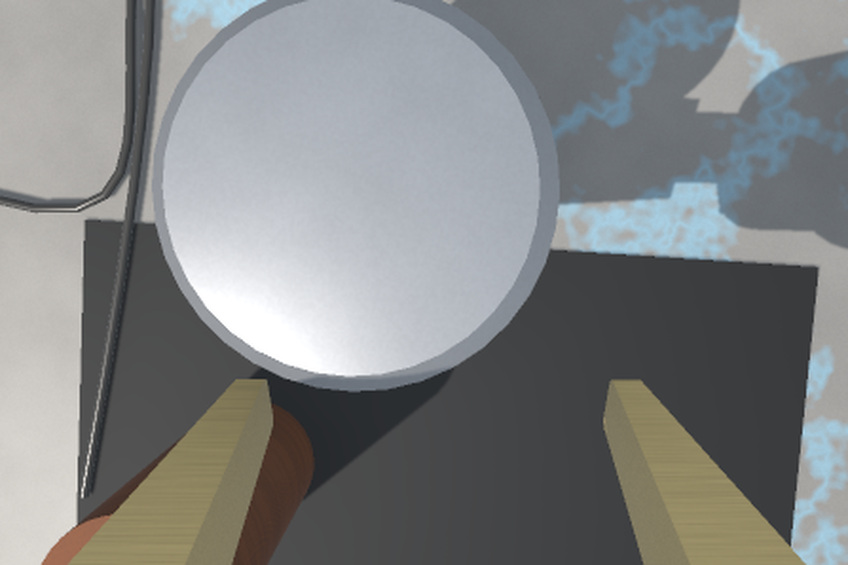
Q: Distance from the jaw tips to pixel (82, 423) along the approach axis? A rough figure will do. Say it as you would aloud.
A: Sixty-four millimetres.
Q: Distance from the jaw tips to pixel (406, 514) along the approach axis? A rough figure will do. Say it as you would aloud.
A: Forty-six millimetres.
Q: For alignment with the can located at (355, 184), would you move the gripper left or right?
A: Left.
Q: For alignment with pixel (82, 423), how should the TCP move across and up or down in its own frame? A rough figure will do. Say it as you would aloud.
A: Left one hundred thirty-three millimetres; down seventy-one millimetres.
Q: What's the distance to the can located at (355, 184) from the camera position? A rough figure will do. Say it as you would aloud.
A: One hundred four millimetres.
